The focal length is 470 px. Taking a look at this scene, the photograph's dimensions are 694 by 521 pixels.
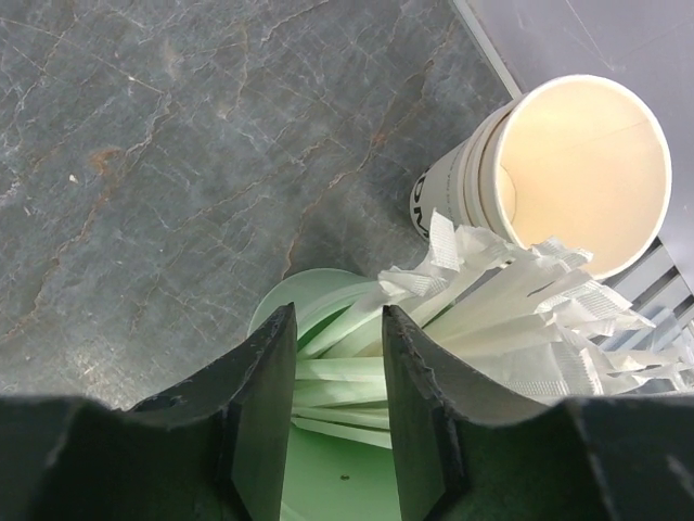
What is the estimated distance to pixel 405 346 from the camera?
0.349 feet

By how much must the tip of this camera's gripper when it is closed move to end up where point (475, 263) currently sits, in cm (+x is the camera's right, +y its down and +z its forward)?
(4.5, -1.6, 0.7)

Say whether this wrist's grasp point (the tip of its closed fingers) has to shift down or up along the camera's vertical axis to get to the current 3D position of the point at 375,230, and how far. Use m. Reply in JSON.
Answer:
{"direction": "up", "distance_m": 0.038}

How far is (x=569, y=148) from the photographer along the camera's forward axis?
0.25m

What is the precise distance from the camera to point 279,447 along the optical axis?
0.11 m

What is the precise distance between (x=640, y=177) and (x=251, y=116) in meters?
0.23

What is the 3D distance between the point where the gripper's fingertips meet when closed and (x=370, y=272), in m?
0.18

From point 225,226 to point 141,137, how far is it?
0.250ft

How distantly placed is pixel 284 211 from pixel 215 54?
11.1 cm

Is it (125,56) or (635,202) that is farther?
(125,56)

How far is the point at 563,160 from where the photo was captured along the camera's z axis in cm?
25.7

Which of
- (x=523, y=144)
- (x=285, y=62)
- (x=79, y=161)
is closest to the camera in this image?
(x=523, y=144)

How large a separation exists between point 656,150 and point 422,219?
13.3cm

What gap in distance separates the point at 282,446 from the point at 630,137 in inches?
8.12

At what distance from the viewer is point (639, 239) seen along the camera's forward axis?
0.696 ft

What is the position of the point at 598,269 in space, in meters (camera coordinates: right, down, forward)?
(0.114, 0.004, 0.213)

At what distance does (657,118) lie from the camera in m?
0.31

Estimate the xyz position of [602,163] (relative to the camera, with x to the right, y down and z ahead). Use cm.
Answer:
(12.9, -4.9, 23.6)

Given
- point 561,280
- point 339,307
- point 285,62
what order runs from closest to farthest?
point 561,280, point 339,307, point 285,62

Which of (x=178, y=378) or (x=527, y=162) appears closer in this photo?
(x=527, y=162)

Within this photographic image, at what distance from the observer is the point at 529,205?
0.30 meters

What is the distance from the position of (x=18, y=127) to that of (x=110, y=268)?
0.10 meters

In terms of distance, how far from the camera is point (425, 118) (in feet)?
1.10

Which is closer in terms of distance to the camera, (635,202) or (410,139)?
(635,202)

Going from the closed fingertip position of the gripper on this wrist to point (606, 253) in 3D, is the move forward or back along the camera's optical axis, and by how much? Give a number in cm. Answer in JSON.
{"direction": "forward", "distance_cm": 7.2}

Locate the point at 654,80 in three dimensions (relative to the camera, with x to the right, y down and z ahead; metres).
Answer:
(0.194, -0.113, 0.294)

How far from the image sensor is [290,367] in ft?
0.41
